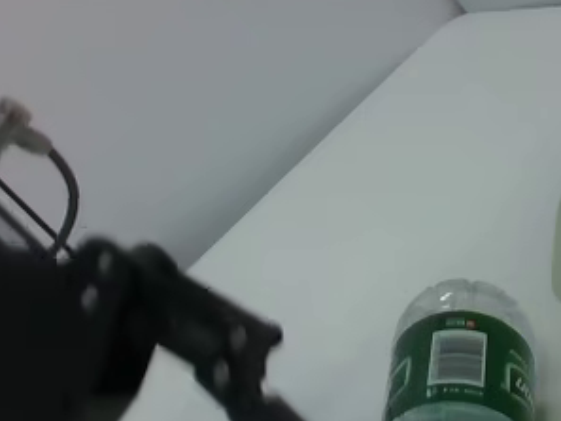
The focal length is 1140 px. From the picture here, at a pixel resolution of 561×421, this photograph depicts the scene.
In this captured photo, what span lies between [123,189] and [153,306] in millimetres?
569

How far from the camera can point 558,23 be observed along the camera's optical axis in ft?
2.508

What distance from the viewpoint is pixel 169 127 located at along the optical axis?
0.879 metres

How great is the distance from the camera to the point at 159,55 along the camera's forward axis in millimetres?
865

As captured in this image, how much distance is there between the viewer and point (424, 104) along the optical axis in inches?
31.90

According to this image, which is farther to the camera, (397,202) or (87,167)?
(87,167)

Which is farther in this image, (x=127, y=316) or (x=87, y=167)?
(x=87, y=167)

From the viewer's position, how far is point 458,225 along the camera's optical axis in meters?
0.637

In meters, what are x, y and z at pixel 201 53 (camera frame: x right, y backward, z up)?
(-0.058, -0.873, 0.117)

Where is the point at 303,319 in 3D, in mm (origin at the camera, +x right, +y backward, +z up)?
(13, -674, -65)

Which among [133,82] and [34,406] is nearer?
[34,406]

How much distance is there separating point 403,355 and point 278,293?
0.945 feet

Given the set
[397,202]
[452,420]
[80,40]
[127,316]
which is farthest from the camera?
[80,40]

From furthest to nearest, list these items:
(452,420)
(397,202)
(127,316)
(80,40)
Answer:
(80,40) > (397,202) > (452,420) > (127,316)

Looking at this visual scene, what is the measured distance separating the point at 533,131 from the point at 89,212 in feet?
1.192

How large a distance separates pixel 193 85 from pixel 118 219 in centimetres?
11.6

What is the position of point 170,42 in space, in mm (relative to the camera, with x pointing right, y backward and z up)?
(-80, -865, 124)

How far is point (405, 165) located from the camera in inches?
29.62

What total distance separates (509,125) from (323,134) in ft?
0.802

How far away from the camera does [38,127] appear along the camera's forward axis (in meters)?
0.854

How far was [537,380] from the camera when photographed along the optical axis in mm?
476

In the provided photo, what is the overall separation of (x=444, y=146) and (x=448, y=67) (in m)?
0.126

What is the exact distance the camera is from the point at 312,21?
35.04 inches
